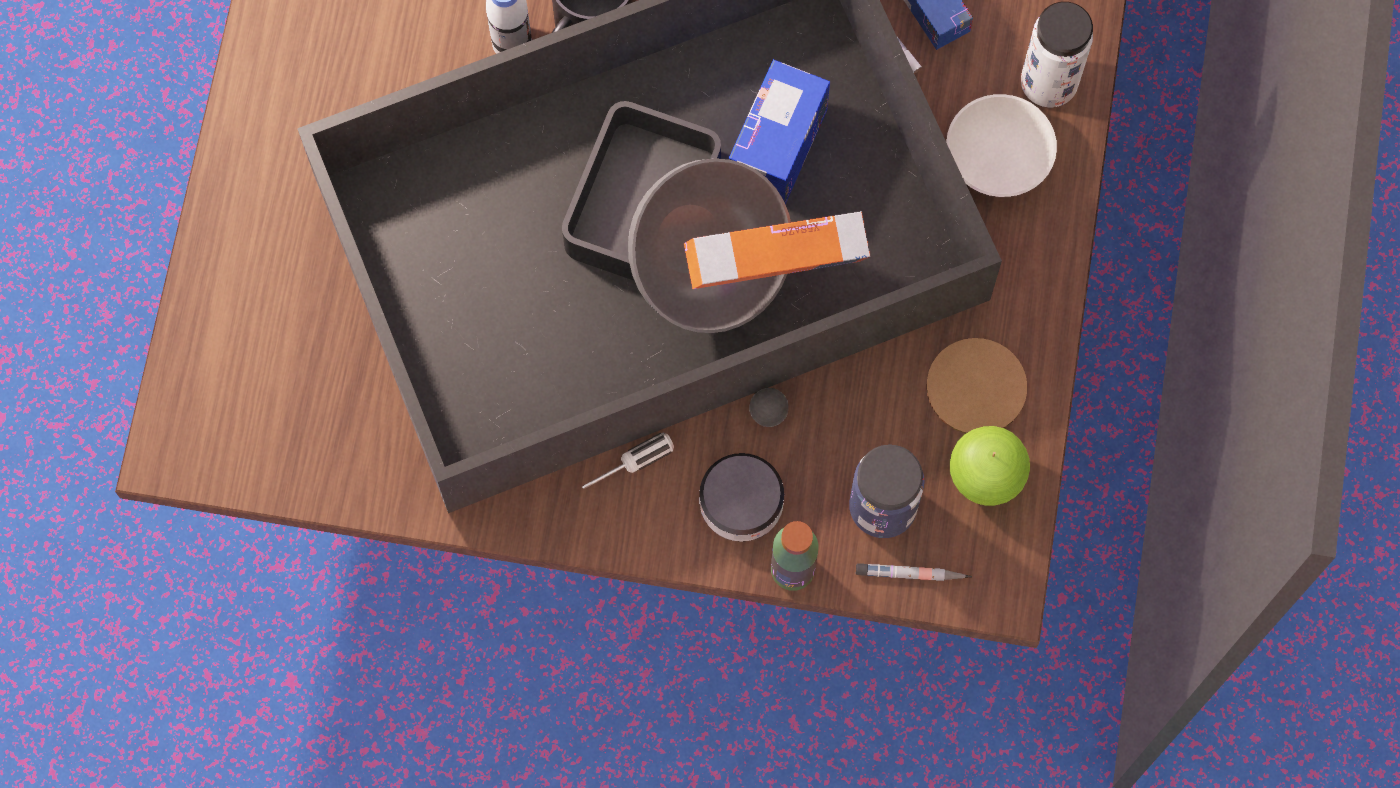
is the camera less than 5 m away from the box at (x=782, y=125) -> yes
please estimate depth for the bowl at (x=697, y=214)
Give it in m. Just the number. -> 2.90
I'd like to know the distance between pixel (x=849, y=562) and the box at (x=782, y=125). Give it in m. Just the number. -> 0.45
